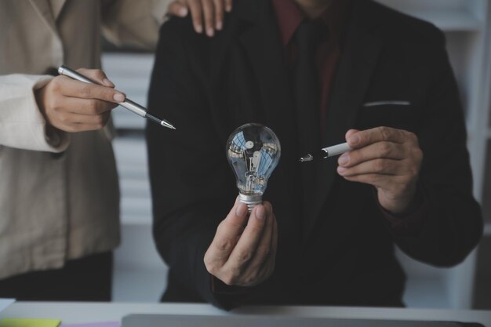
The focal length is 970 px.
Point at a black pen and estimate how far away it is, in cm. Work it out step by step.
Position in the image: (124, 104)
Edges: (60, 67), (174, 128)
Apparent size = sqrt((174 - 60)^2 + (128 - 67)^2) = 129 px
True size ≈ 14.4 cm
Distance from the camera = focal length * true size / apparent size = 970 * 14.4 / 129 = 108.3 cm
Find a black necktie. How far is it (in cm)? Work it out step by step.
Position in the image: (307, 107)
Edges: (307, 20), (308, 218)
Apparent size = sqrt((308 - 307)^2 + (218 - 20)^2) = 198 px
True size ≈ 27.9 cm
Distance from the camera = focal length * true size / apparent size = 970 * 27.9 / 198 = 136.7 cm
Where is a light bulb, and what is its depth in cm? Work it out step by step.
Position in the image: (252, 160)
Edges: (249, 212), (254, 124)
Apparent size = sqrt((254 - 249)^2 + (212 - 124)^2) = 88 px
True size ≈ 9.8 cm
Distance from the camera = focal length * true size / apparent size = 970 * 9.8 / 88 = 108.0 cm
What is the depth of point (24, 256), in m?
1.264
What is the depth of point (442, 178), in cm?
141.1
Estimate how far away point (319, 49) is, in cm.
140.3
